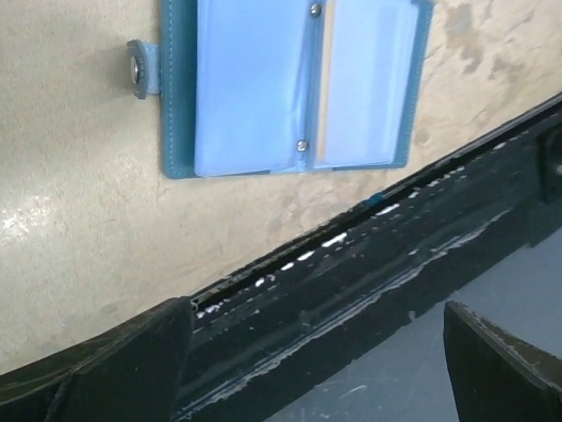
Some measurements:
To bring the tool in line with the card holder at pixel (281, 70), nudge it left.
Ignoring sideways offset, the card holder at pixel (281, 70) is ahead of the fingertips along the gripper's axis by 141 millimeters.
